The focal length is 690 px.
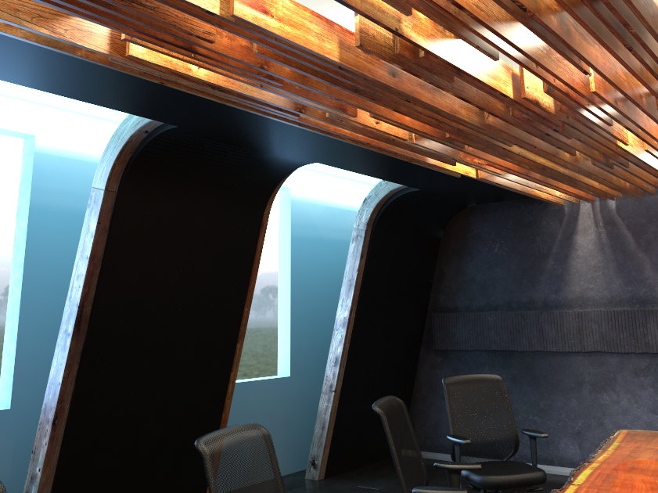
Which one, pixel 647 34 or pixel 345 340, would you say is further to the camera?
pixel 345 340

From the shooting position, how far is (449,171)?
19.5 feet

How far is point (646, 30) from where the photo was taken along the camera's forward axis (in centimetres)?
308

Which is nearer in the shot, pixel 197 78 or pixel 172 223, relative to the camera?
pixel 197 78

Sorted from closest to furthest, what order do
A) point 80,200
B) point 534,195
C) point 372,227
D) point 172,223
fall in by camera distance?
1. point 172,223
2. point 80,200
3. point 534,195
4. point 372,227

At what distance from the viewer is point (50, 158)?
6042 mm

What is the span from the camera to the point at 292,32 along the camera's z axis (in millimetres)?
2987

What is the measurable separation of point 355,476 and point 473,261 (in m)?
2.84

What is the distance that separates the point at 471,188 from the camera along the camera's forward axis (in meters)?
7.41

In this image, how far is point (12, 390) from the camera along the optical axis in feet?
18.8

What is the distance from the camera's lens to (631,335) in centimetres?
741

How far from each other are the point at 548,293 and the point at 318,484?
3294 millimetres

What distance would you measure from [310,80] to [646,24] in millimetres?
1677

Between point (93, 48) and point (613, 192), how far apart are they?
19.3ft

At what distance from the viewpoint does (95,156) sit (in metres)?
6.40

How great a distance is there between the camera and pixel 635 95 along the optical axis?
392 cm

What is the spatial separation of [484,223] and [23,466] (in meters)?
5.54

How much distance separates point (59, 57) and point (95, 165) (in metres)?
3.01

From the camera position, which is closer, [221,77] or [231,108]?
[221,77]

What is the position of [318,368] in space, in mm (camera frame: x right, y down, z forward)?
(-120, 1480, 8718)

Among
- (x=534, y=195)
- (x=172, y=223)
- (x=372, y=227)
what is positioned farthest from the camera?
(x=372, y=227)

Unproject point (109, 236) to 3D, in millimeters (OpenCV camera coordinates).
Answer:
(-1630, -80, 5183)

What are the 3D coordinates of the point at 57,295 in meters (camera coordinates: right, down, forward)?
(-2.32, 0.40, 6.06)
